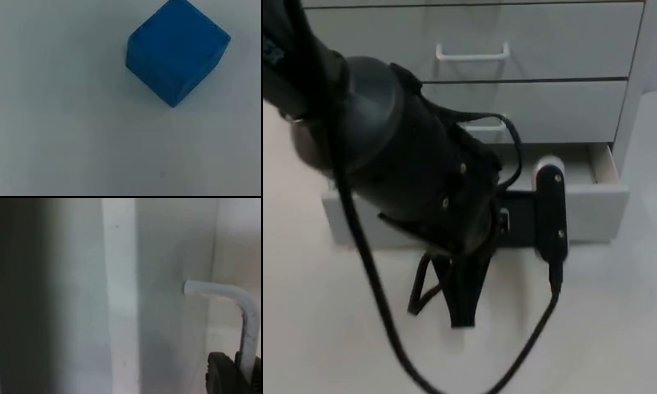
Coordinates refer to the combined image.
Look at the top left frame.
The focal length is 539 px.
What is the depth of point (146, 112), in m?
0.391
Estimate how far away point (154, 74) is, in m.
0.369
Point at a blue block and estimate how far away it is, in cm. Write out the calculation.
Pixel: (176, 49)
Opposite edges: (143, 81), (207, 17)
Apparent size = √((207 − 143)² + (81 − 17)²) = 91 px
Real size ≈ 6.3 cm
Distance from the camera = focal length × real size / apparent size = 539 × 6.3 / 91 = 37.3 cm
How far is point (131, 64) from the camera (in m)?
0.391
